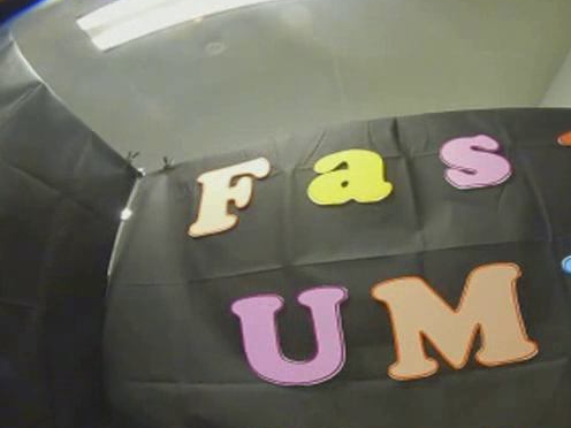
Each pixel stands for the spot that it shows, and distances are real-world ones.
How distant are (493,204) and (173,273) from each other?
2.903 feet

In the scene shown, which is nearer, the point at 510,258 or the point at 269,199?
the point at 510,258

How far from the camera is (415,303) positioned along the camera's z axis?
760mm

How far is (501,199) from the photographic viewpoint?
0.766 m

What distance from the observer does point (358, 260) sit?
849 mm

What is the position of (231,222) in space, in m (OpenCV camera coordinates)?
(-0.150, 0.023, 1.018)

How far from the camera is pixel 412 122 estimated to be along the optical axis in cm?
93.4

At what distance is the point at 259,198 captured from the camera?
101.4 centimetres

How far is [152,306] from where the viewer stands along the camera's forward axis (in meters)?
0.999

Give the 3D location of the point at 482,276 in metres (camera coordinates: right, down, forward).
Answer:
(0.443, 0.151, 0.723)

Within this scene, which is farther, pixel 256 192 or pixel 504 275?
pixel 256 192

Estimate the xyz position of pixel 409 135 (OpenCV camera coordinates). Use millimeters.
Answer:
(313, -250, 921)

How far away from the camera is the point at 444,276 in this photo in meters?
0.761

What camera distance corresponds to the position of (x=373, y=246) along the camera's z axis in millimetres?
850

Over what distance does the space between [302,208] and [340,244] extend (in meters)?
0.152

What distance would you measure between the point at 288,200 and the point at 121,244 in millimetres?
592

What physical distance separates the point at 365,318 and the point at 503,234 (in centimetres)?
40.2

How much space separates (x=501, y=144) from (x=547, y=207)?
0.224m

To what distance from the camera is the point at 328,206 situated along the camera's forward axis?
3.053ft

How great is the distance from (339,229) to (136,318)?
66.7 centimetres
